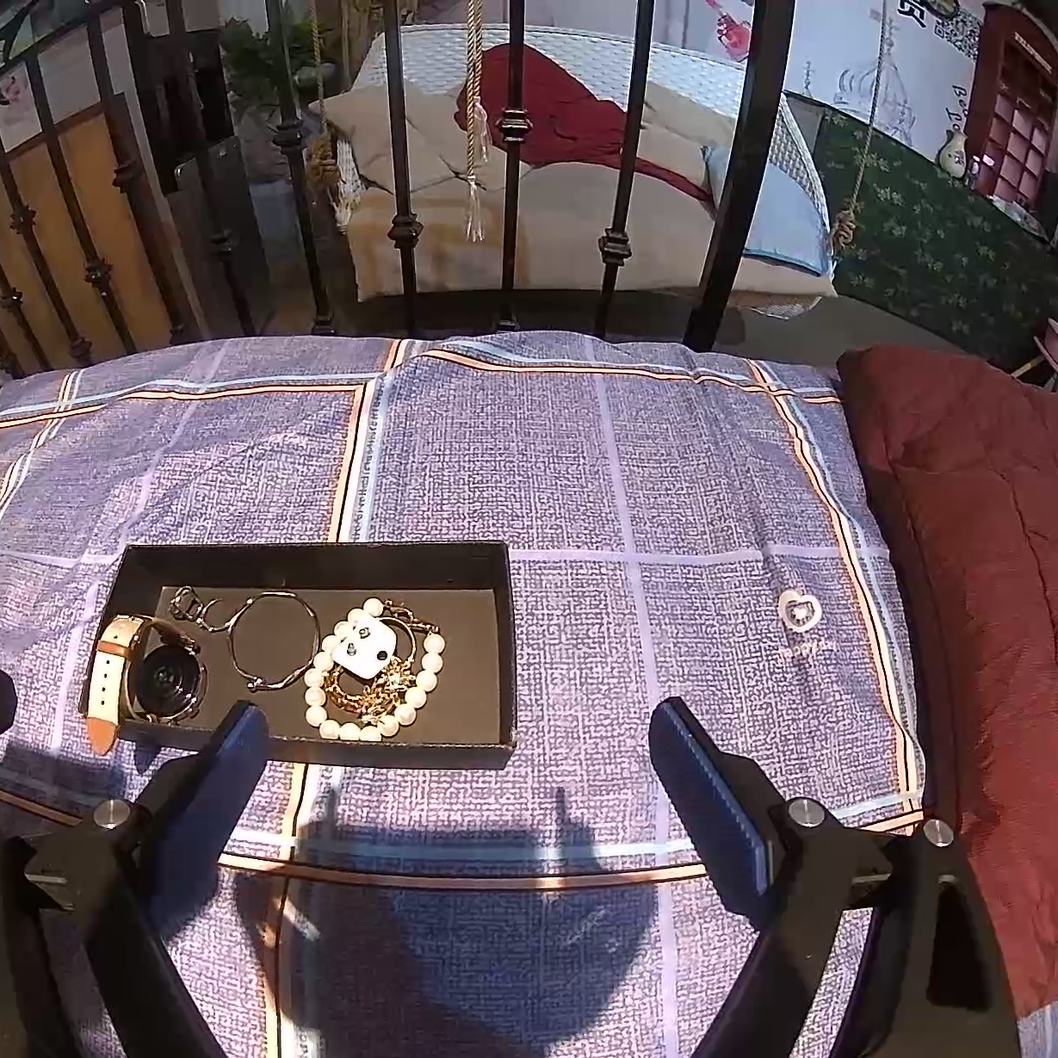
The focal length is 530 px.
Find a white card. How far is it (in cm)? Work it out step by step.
Location: (363, 651)
Edge pixels: (348, 671), (382, 622)
Apparent size = √((382 − 348)² + (671 − 622)²) = 60 px
Actual size ≈ 2.9 cm
Depth = focal length × actual size / apparent size = 530 × 2.9 / 60 = 25.6 cm
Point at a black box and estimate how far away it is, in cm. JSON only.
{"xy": [454, 588], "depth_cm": 27.3}
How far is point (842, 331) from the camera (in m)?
1.33
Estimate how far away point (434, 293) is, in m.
0.99
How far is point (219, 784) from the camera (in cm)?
8.3
